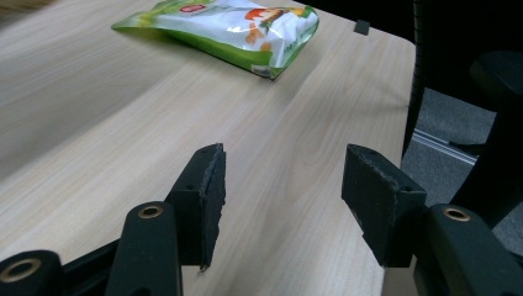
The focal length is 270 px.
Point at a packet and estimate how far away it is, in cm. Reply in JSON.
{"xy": [257, 36], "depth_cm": 25.5}
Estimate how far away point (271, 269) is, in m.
0.15
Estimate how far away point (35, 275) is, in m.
0.05
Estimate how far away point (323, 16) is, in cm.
40.9
